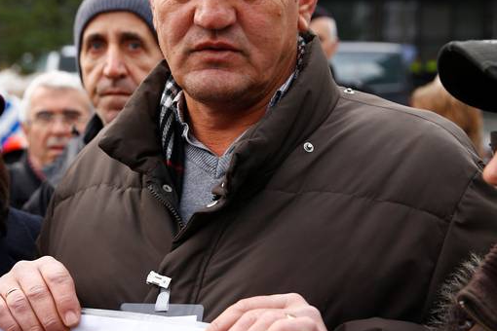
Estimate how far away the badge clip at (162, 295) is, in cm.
197.3
